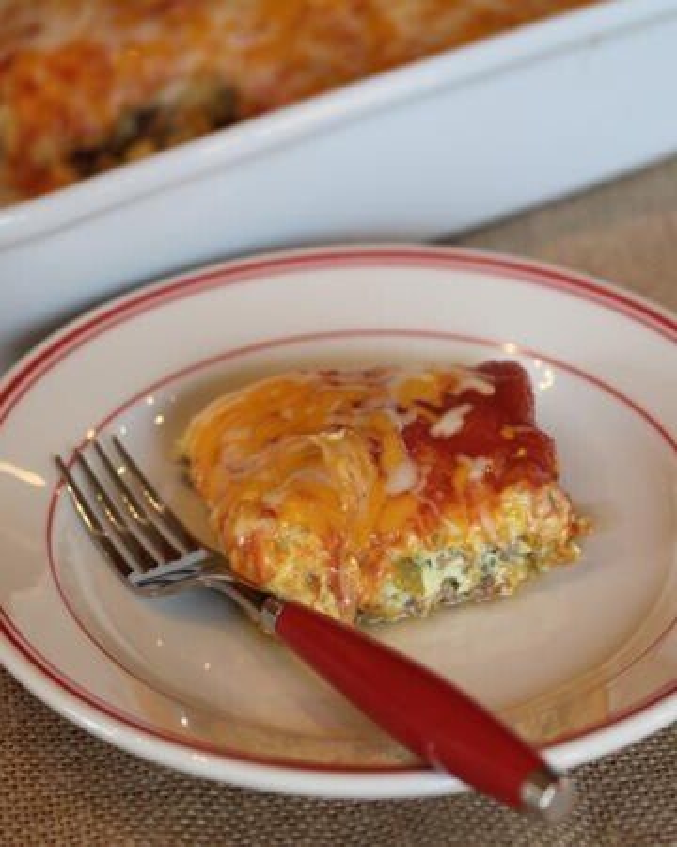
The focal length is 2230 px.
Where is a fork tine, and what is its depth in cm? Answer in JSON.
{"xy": [119, 520], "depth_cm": 74.1}
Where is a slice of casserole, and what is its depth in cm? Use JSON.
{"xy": [382, 486], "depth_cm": 71.3}
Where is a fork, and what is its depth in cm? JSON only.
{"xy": [307, 635], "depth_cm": 65.2}
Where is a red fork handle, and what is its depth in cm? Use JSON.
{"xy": [424, 710], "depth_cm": 60.9}
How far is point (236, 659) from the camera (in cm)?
69.5
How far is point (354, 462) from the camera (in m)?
0.714
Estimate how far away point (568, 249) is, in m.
0.941
